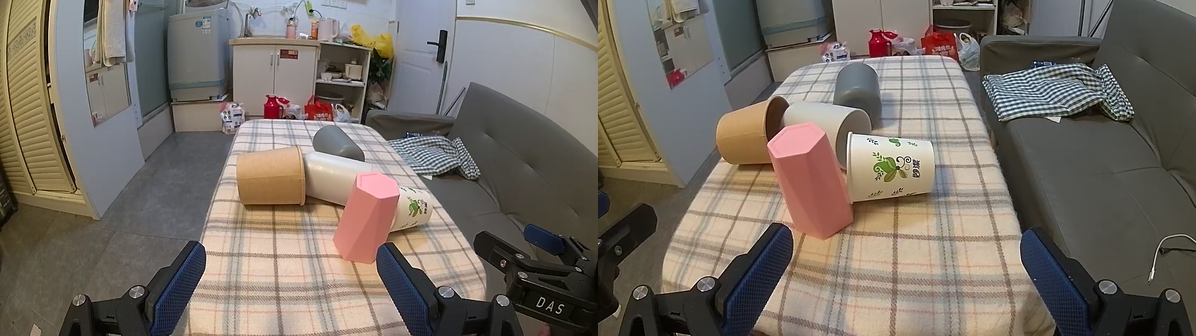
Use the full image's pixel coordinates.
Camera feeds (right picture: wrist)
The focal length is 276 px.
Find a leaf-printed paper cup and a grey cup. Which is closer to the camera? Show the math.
Leaf-printed paper cup: pixel (892, 167), depth ≈ 24.5 cm
Grey cup: pixel (858, 89), depth ≈ 35.4 cm
Depths: 24.5 < 35.4
Answer: leaf-printed paper cup
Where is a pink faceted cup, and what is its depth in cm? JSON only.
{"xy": [812, 181], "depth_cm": 20.9}
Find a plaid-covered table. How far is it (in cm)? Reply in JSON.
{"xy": [908, 276], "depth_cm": 20.8}
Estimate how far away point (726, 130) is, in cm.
29.0
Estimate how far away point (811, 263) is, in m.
0.220
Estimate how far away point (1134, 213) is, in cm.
44.5
